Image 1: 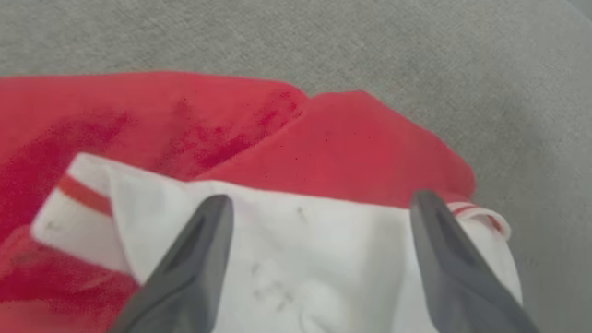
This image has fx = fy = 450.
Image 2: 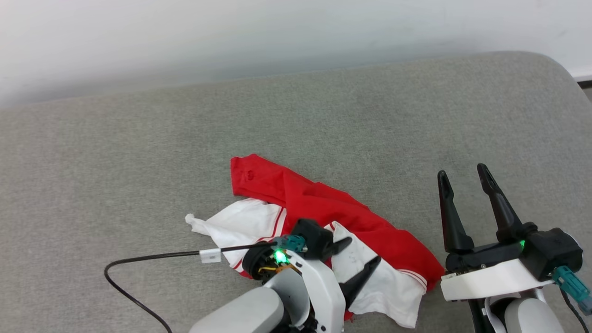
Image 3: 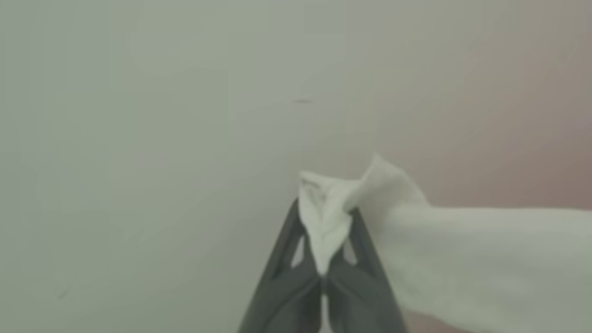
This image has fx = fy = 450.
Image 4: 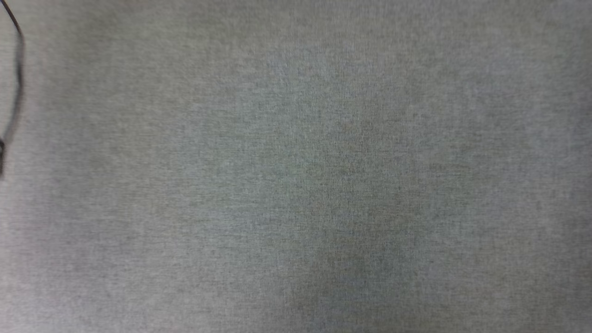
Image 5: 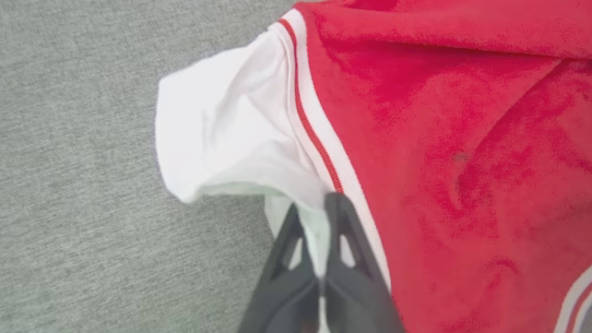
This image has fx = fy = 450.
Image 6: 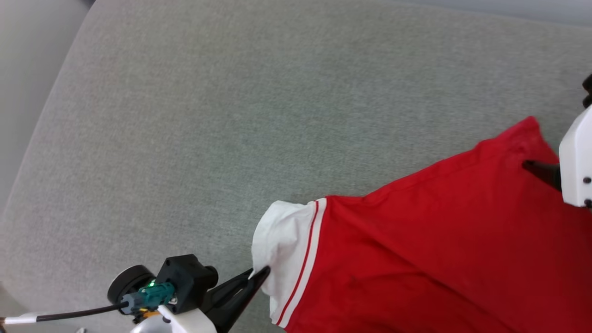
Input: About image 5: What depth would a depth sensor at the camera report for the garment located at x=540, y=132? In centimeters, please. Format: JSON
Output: {"value_cm": 21.4}
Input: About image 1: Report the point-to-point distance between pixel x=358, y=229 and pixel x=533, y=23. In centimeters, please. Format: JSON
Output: {"value_cm": 27.4}
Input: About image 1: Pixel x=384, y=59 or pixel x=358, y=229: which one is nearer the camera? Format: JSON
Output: {"value": "pixel x=358, y=229"}
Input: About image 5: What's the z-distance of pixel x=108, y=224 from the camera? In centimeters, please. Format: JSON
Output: {"value_cm": 18.2}
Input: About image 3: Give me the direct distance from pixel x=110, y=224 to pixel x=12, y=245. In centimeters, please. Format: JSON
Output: {"value_cm": 7.6}
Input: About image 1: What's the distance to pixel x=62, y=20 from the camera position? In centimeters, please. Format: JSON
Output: {"value_cm": 18.7}
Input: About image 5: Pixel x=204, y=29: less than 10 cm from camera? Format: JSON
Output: {"value": false}
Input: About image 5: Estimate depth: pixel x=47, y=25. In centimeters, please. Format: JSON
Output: {"value_cm": 20.6}
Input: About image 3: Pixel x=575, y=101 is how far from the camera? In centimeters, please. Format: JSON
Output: {"value_cm": 29.2}
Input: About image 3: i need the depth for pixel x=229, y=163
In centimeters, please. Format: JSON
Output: {"value_cm": 31.7}
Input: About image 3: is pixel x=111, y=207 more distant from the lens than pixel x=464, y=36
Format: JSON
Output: {"value": true}
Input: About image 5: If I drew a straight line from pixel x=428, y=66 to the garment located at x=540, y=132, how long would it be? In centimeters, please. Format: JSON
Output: {"value_cm": 6.6}
